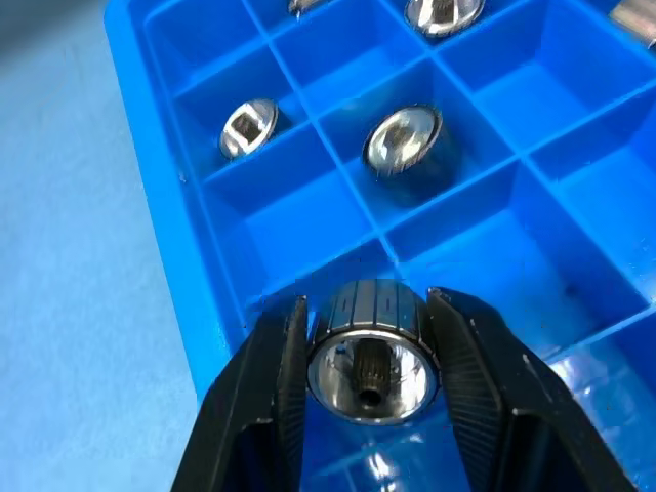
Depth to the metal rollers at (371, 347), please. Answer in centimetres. Its depth is about 9.6 centimetres.
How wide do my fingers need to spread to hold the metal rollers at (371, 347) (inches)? 1.1 inches wide.
